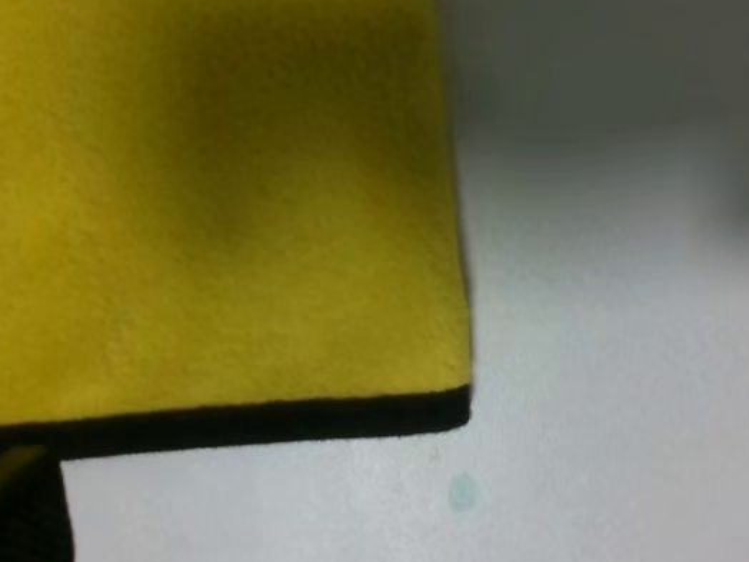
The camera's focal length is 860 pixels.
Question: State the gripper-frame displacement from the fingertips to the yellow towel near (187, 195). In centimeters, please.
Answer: It's 4.3 centimetres left, 2.5 centimetres up and 6.8 centimetres forward.

